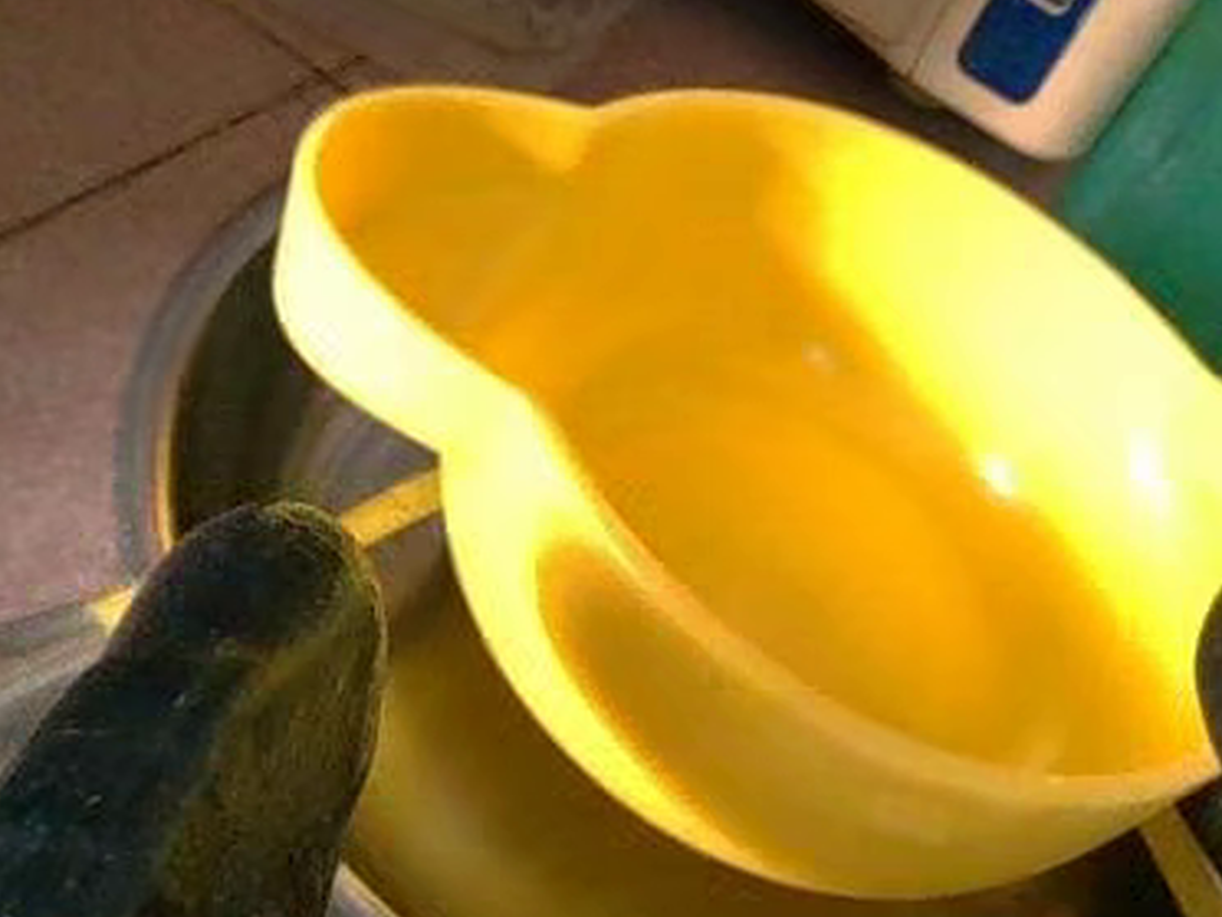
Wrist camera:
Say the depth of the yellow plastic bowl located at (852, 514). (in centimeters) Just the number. 20.4
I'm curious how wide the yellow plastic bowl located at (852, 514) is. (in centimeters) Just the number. 11.6
